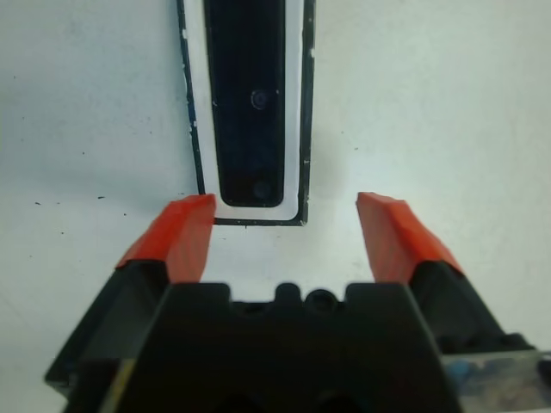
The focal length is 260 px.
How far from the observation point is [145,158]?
0.135 meters

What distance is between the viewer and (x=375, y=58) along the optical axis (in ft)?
0.390

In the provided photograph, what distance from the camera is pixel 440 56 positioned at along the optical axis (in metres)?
0.117

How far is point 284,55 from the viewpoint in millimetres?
101

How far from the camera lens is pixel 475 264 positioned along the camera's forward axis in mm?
151

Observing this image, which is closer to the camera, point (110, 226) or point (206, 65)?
point (206, 65)

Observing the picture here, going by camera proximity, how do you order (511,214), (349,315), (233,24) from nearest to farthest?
(349,315), (233,24), (511,214)

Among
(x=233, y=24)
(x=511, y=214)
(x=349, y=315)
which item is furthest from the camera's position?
(x=511, y=214)

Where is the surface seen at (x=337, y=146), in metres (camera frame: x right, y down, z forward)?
(0.027, -0.039, 0.132)

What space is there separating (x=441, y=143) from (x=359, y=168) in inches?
1.66

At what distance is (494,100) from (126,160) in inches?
7.41

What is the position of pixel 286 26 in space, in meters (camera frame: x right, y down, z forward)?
(0.001, -0.075, 0.098)

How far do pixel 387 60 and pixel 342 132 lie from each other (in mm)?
37

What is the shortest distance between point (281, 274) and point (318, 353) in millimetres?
111

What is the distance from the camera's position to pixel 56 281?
6.50 inches

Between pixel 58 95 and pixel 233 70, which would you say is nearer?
pixel 233 70

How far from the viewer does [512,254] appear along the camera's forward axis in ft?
0.488

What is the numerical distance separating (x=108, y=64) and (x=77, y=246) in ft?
0.345

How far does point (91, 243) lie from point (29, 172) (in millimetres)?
50

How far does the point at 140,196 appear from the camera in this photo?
0.469 feet

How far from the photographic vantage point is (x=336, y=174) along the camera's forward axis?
0.137 m

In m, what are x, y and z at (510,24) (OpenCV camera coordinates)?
(0.103, -0.090, 0.111)
